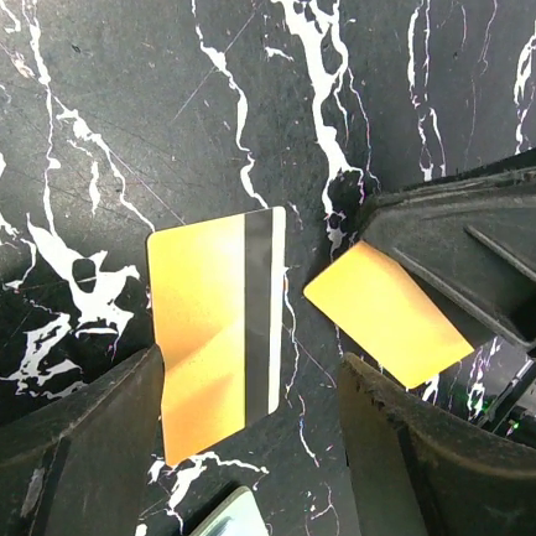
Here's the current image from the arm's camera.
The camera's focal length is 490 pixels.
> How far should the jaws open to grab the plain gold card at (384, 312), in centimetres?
3.6
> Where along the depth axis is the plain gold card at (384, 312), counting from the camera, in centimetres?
20.0
